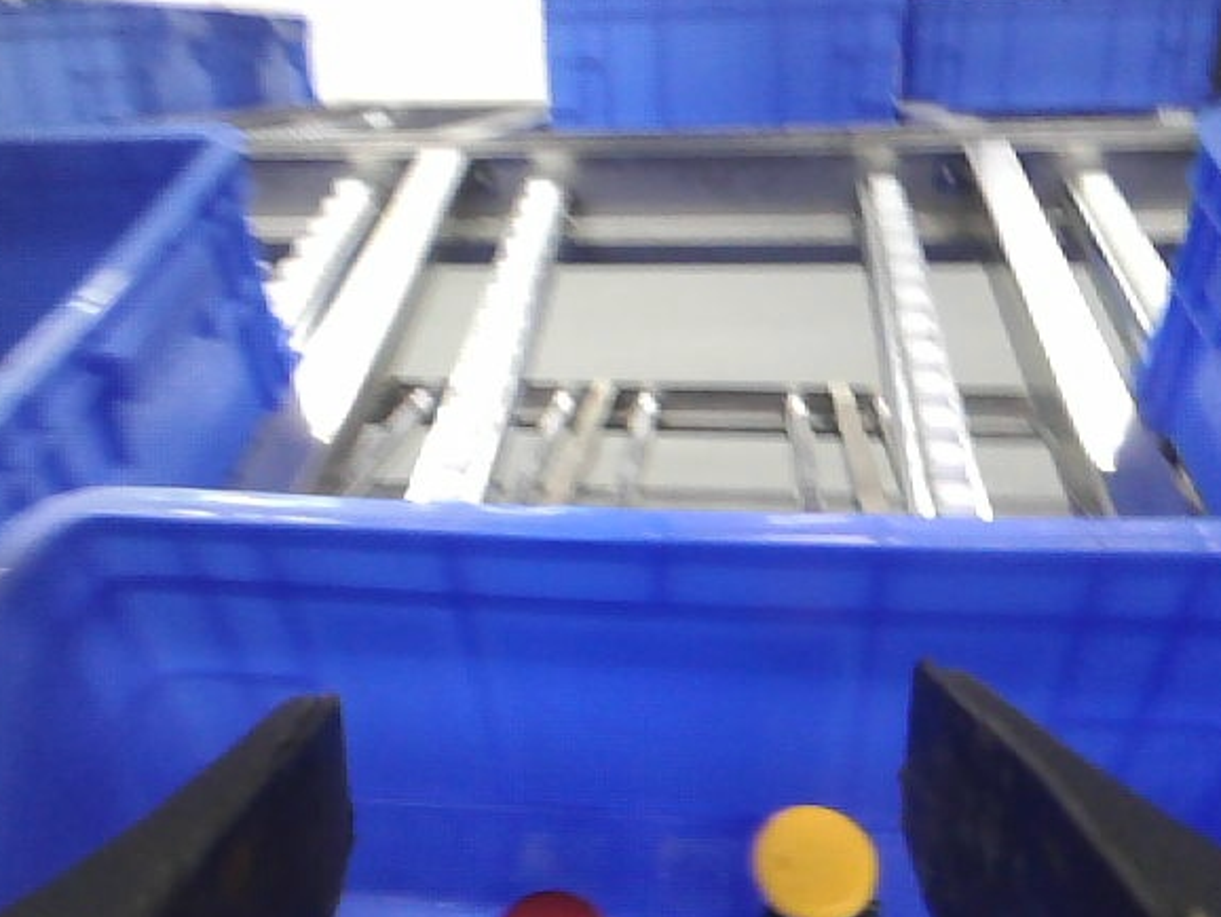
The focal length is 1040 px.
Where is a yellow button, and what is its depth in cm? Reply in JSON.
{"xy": [814, 863], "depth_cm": 33.4}
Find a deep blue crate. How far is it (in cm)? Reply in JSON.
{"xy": [641, 60], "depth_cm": 129.4}
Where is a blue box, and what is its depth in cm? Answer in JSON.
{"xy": [998, 53], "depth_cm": 156.2}
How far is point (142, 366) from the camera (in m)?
0.493
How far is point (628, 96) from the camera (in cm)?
131.4
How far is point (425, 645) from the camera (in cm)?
37.5
